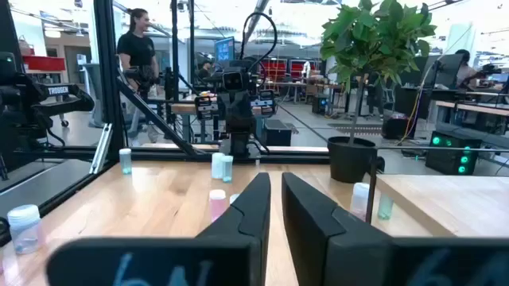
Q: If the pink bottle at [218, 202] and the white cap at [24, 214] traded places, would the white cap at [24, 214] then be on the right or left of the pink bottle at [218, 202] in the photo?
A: right
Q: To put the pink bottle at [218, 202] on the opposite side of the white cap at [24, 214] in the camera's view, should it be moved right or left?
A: left
